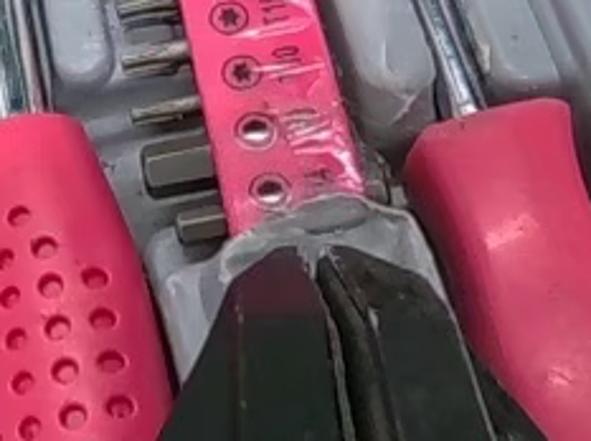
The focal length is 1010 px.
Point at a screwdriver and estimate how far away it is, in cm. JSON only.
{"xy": [554, 310], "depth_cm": 9.4}
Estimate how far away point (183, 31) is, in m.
0.118
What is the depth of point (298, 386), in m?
0.070
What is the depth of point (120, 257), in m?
0.106
